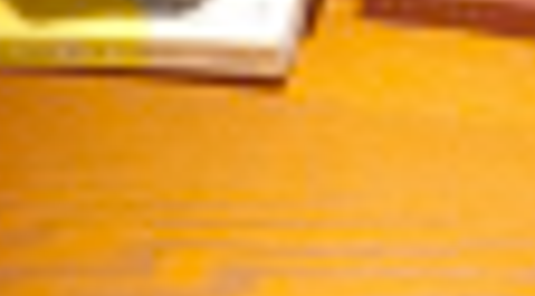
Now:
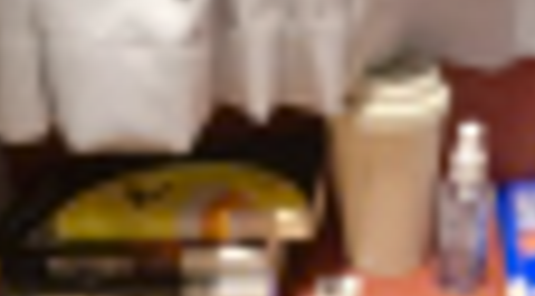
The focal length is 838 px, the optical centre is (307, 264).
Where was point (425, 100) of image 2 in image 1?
out of view
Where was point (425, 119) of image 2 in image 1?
out of view
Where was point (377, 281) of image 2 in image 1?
out of view
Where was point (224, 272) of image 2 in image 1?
out of view
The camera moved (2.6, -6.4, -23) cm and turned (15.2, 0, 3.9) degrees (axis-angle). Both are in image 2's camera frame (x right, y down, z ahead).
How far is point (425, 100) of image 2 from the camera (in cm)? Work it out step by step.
In image 1: out of view, so can't triangulate
Depth ≈ 57.3 cm
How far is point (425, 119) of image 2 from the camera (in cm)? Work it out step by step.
In image 1: out of view, so can't triangulate
Depth ≈ 57.4 cm
